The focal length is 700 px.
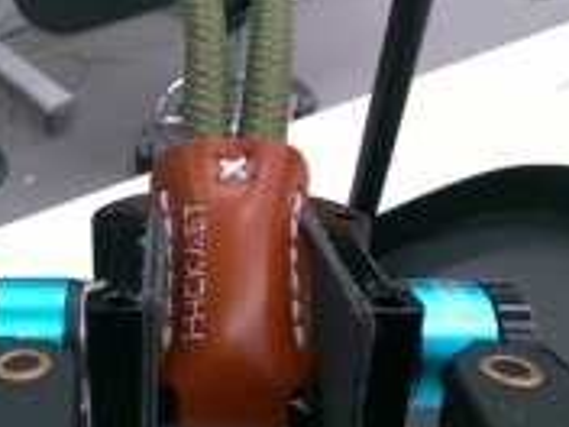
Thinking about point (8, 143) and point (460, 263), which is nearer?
point (460, 263)

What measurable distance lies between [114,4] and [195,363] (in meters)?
0.10

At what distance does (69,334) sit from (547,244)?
313mm

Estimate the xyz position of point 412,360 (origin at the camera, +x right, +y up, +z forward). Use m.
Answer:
(0.013, -0.016, 0.079)

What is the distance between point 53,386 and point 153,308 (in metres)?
0.02

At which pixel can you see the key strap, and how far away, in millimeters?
[231,273], 91 millimeters

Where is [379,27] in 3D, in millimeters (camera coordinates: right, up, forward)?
(246, 503, 1984)

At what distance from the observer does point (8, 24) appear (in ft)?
6.27

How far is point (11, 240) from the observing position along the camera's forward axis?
36.5 centimetres

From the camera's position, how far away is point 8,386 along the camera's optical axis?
0.209 feet

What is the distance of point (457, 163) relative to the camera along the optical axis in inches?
16.06

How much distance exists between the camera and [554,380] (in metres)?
0.07

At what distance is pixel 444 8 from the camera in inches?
82.19

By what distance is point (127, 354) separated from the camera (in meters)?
0.07

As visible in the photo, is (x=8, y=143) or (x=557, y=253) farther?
(x=8, y=143)

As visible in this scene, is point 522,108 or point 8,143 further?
point 8,143

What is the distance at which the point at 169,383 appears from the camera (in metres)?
0.09
